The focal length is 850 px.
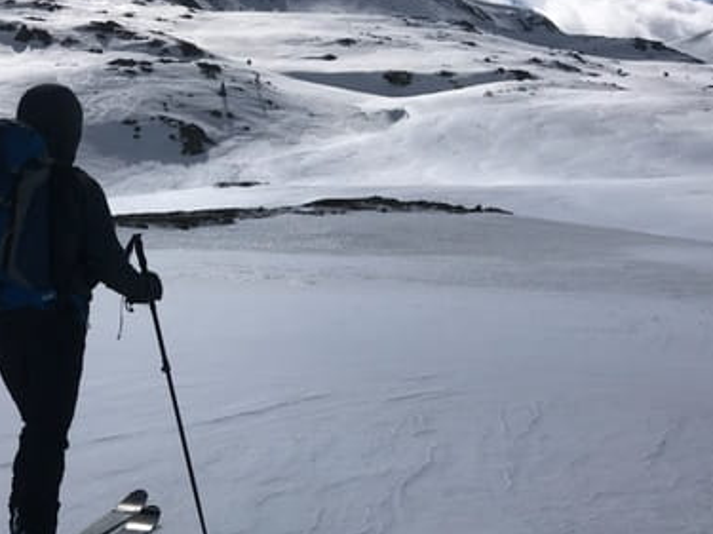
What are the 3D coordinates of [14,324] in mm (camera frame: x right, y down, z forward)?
(-1357, 225, 3252)

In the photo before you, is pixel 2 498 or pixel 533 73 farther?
pixel 533 73

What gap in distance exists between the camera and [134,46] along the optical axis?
69142 millimetres

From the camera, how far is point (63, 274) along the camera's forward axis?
3.26 meters

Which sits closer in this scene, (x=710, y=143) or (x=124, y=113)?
(x=710, y=143)

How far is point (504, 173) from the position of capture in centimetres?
3841

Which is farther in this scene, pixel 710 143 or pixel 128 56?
pixel 128 56

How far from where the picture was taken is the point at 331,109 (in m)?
57.6

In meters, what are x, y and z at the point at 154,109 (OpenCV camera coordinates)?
(-12.11, -9.51, 50.49)

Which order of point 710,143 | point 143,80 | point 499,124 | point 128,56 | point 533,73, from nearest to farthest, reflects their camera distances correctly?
point 710,143 → point 499,124 → point 143,80 → point 128,56 → point 533,73

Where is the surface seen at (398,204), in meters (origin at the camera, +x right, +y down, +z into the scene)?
(1.12, -1.71, 23.57)

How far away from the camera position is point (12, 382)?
133 inches

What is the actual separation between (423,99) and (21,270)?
57497 millimetres

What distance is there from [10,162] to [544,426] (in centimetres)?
429

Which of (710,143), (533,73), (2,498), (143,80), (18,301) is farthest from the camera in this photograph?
(533,73)

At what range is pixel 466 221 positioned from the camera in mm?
20565

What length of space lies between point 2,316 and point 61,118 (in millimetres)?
854

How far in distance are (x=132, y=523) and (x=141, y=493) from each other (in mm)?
304

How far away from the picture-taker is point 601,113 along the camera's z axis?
147ft

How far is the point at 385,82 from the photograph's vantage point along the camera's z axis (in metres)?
72.9

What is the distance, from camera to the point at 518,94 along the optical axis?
54.0 m

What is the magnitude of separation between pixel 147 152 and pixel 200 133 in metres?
3.97

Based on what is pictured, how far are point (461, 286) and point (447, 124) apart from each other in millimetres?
34827
